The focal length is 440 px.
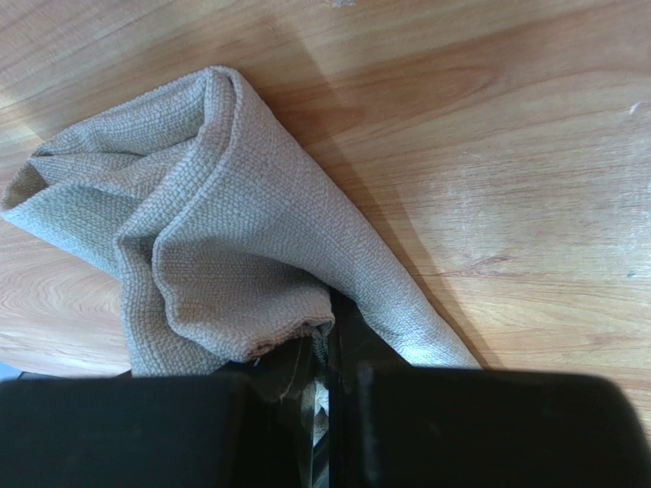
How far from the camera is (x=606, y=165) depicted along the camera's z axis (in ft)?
0.293

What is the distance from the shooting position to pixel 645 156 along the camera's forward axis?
8.5cm

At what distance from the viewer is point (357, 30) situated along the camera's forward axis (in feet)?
0.261

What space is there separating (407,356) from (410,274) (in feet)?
0.091

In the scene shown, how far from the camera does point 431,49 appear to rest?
0.259 ft

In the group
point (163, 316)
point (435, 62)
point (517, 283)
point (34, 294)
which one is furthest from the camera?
point (34, 294)

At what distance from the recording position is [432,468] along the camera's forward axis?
3.0cm

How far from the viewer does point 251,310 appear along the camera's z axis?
0.353 feet

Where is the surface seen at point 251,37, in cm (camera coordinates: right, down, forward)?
(-1.5, -4.1, 8.6)

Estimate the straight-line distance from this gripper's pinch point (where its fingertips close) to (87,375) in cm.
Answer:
40.2

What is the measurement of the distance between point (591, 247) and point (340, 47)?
79 millimetres

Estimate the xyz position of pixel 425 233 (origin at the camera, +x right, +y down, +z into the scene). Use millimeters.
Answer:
(28, -3, 122)

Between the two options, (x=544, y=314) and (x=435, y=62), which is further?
(x=544, y=314)

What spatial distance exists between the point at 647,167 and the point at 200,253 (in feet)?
0.318

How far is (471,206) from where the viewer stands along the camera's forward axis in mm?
109

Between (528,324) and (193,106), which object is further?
(528,324)

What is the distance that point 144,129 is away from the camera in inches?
4.24

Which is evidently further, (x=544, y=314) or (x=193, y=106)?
(x=544, y=314)

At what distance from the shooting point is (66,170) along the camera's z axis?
122 millimetres

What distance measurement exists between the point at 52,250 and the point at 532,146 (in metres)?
0.206

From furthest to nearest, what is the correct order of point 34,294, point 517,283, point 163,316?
point 34,294
point 517,283
point 163,316

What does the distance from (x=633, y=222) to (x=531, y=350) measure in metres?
0.075

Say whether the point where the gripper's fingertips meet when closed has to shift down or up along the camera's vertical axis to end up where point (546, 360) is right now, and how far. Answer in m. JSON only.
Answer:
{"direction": "down", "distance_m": 0.027}

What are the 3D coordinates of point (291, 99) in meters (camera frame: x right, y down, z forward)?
(-0.007, -0.032, 0.096)

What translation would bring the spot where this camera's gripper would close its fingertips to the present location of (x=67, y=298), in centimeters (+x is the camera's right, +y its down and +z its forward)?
(-15.1, 1.6, 10.6)

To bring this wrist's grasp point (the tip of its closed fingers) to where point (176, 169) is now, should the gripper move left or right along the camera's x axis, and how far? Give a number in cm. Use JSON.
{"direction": "left", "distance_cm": 3.0}

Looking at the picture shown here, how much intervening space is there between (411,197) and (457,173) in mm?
14
